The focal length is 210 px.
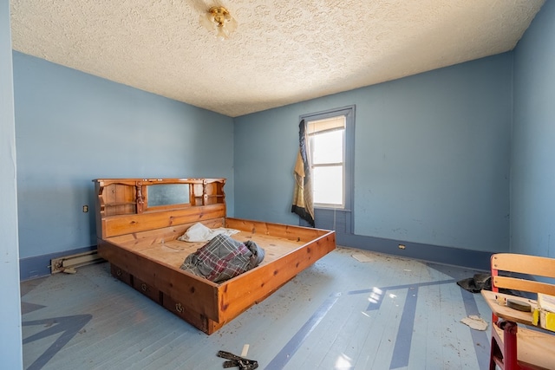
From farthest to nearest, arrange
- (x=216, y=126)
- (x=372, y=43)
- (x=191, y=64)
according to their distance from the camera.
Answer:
1. (x=216, y=126)
2. (x=191, y=64)
3. (x=372, y=43)

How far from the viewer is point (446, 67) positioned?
273 cm

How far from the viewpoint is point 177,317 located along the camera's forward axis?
1.70 m

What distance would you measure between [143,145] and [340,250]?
355cm

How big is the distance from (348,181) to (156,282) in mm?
2897

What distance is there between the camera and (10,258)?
803 mm

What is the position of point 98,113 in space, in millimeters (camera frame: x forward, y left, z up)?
(2969, 2476, 995)

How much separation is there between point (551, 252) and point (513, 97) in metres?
1.71

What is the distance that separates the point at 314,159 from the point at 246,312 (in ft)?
9.05

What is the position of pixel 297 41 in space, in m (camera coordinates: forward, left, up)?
(2.22, -0.20, 1.49)

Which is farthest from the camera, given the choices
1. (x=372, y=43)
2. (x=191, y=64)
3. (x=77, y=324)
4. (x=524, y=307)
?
(x=191, y=64)

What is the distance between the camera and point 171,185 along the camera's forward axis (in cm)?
348

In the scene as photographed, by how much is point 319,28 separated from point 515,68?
2211mm

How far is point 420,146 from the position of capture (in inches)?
115

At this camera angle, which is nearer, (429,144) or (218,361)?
(218,361)

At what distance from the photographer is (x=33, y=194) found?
8.15ft

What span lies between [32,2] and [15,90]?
1.17 metres

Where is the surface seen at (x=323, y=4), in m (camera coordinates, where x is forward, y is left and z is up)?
(1.76, -0.37, 1.48)

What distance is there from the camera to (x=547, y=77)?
66.8 inches

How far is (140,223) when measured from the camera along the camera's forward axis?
2.76 m

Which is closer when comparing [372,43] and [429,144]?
[372,43]

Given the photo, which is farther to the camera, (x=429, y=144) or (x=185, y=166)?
(x=185, y=166)

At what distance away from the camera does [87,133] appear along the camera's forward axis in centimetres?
288
